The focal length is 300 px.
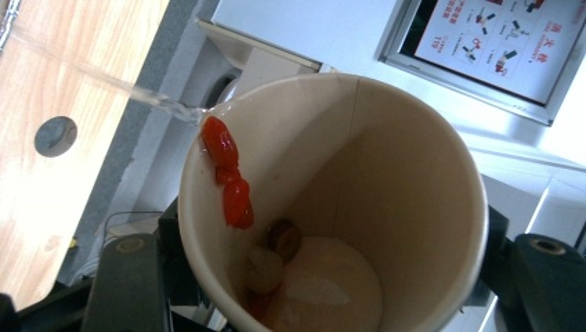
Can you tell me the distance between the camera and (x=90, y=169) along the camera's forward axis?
0.406 metres

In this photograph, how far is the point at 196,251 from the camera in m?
0.064

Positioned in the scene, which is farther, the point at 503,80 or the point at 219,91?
the point at 219,91

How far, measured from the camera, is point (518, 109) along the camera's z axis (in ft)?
4.260

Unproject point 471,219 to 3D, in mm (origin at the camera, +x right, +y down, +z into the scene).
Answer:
(41, 12, 68)

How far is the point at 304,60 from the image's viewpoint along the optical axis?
1429mm

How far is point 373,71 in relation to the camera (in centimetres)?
137.6

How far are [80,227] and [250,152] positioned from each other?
1.544 metres

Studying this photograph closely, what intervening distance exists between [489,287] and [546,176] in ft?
6.526

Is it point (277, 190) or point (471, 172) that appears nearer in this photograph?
point (471, 172)

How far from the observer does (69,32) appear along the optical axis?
0.303m

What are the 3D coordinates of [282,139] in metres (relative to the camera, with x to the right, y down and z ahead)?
(-0.003, -0.010, 0.110)

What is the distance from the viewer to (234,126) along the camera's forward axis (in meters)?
0.091

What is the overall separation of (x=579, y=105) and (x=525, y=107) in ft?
0.707

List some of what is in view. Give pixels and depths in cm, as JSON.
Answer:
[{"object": "framed white notice", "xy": [507, 42], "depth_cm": 129.7}, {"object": "paper cup", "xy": [332, 208], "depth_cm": 14.7}]

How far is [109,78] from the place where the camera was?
0.374 meters

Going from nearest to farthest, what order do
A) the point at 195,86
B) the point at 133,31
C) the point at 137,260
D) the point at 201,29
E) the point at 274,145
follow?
1. the point at 137,260
2. the point at 274,145
3. the point at 133,31
4. the point at 201,29
5. the point at 195,86

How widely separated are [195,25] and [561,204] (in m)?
2.098
